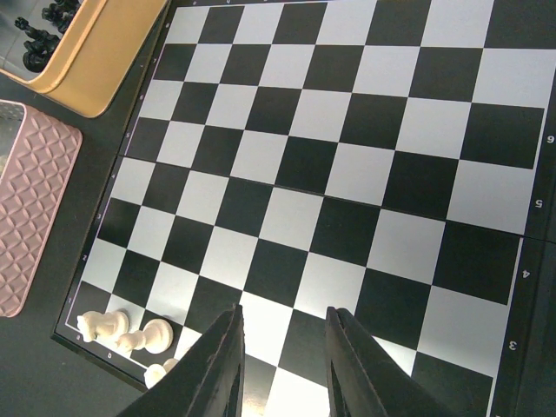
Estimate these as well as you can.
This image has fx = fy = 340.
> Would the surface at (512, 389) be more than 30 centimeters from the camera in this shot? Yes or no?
no
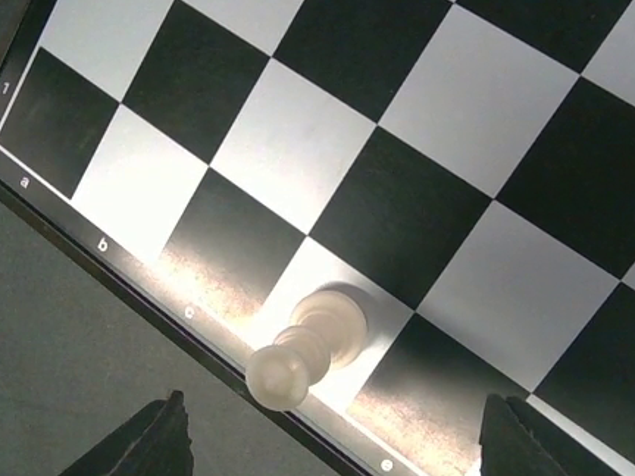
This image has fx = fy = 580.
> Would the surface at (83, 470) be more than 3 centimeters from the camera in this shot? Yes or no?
yes
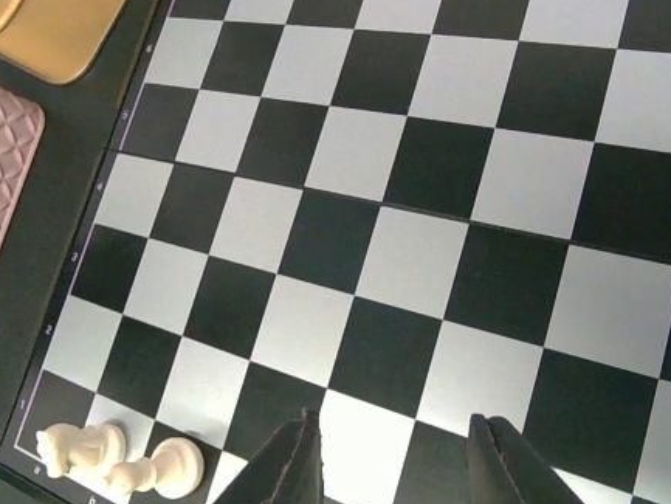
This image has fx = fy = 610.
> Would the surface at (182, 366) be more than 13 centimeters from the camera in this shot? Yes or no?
yes
